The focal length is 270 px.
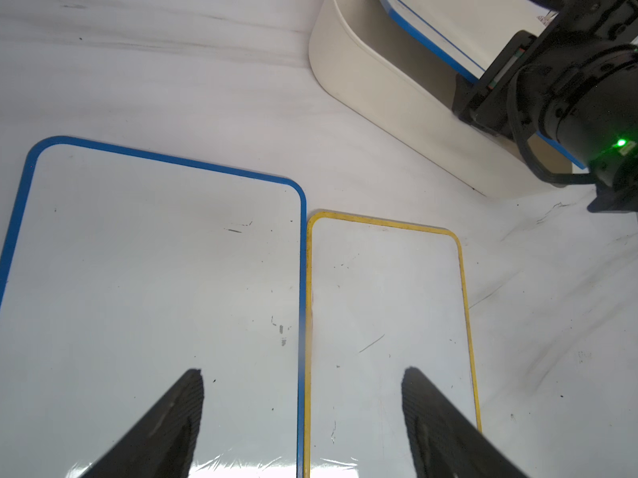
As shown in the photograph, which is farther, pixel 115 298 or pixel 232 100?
pixel 232 100

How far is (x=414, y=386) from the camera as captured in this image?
89mm

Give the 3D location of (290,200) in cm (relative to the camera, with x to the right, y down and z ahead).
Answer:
(-2.8, -3.5, 26.0)

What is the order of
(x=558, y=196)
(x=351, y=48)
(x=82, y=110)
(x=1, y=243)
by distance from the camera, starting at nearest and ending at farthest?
(x=1, y=243)
(x=82, y=110)
(x=351, y=48)
(x=558, y=196)

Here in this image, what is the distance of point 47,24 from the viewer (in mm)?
199

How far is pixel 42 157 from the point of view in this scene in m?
0.18

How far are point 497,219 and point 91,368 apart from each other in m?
0.48

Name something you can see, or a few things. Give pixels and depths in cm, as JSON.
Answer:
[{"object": "yellow-framed whiteboard", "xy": [385, 315], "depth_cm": 28.3}, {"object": "blue-framed whiteboard", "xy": [141, 290], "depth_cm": 19.4}]

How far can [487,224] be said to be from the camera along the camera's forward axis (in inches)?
15.11

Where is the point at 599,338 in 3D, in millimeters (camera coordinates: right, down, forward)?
(445, 148, 453)

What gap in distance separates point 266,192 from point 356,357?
0.558 ft

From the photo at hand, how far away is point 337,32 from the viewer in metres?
0.24

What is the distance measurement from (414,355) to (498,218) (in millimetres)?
238

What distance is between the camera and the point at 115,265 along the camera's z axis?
0.19m

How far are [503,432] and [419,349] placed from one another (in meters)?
0.15

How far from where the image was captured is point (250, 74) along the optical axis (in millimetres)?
268

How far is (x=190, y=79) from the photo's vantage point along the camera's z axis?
240 mm

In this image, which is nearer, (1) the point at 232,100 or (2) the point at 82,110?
(2) the point at 82,110
